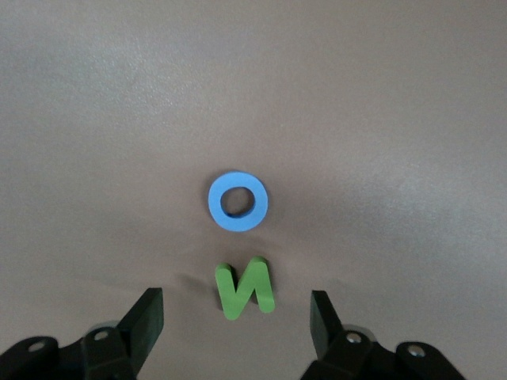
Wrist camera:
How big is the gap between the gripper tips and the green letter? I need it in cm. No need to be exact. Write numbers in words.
two centimetres

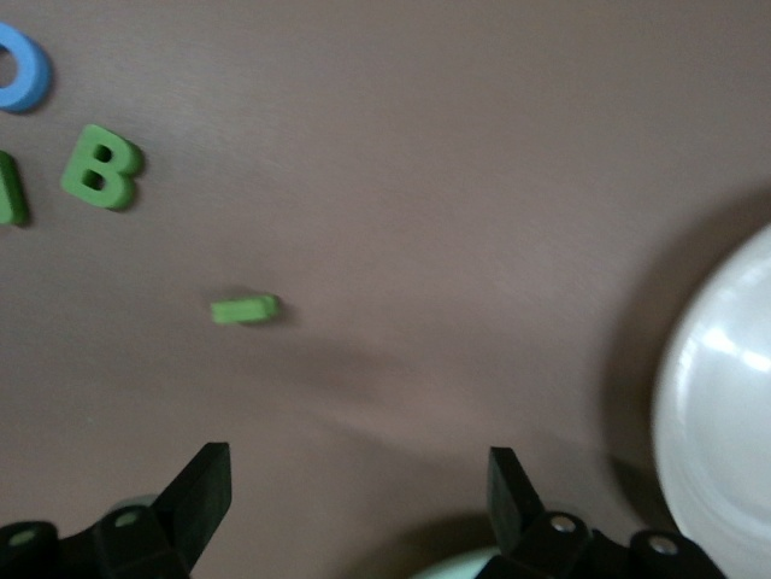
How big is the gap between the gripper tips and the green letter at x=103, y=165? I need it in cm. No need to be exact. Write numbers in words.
seventeen centimetres

